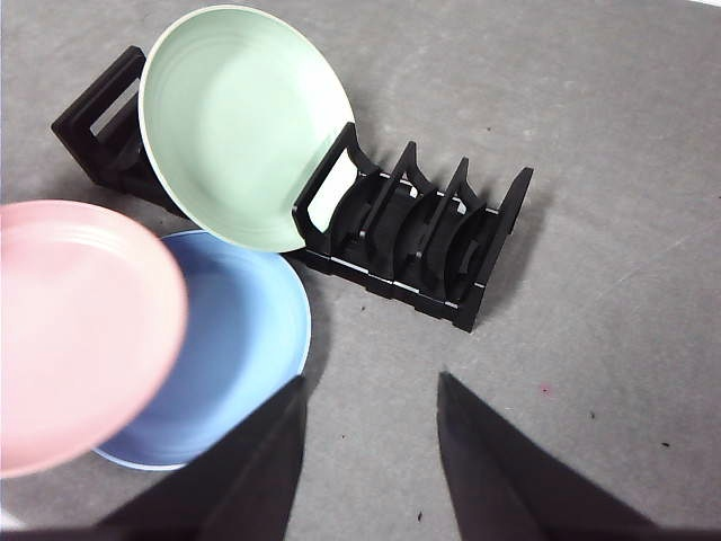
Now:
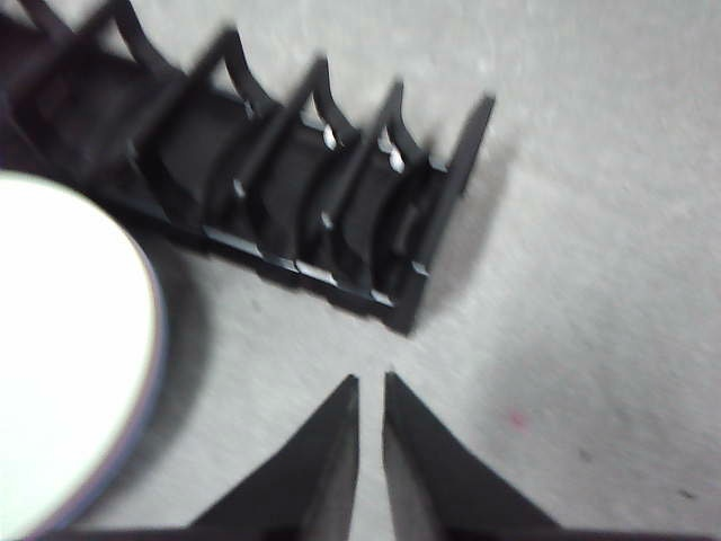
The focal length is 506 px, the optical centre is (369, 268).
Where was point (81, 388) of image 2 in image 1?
[257, 356]
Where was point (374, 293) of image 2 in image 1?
[446, 300]
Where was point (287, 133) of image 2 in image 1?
[390, 195]
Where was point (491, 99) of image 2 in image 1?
[531, 168]
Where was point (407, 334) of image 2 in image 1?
[468, 329]
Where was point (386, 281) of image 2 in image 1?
[455, 292]
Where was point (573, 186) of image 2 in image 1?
[595, 225]
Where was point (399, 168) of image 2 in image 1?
[463, 212]
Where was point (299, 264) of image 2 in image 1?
[394, 279]
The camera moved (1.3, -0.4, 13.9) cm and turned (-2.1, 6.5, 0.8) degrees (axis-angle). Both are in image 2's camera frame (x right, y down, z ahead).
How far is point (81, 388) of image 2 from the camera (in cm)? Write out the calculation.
Same point in image 1: (257, 356)
Lens distortion: small
Corrected for the turn = (257, 356) rotated by (2.1, -6.5, -0.8) degrees = (197, 342)
Parallax in x = 197 - 81 = 116 px
Pixels from centre = 197 - 369 = -172 px
Depth = (focal length * move right - pixels from centre * move ahead) / parallax = (506 * 1.3 - (-172) * 13.9) / 116 = (657.8 - (-2390.8)) / 116 = 3048.6 / 116 = 26.3 cm
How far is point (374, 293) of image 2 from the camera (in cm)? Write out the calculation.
Same point in image 1: (446, 300)
Lens distortion: small
Corrected for the turn = (446, 300) rotated by (2.1, -6.5, -0.8) degrees = (388, 280)
Parallax in x = 388 - 374 = 14 px
Pixels from centre = 388 - 369 = 19 px
Depth = (focal length * move right - pixels from centre * move ahead) / parallax = (506 * 1.3 - 19 * 13.9) / 14 = (657.8 - 264.1) / 14 = 393.7 / 14 = 28.1 cm
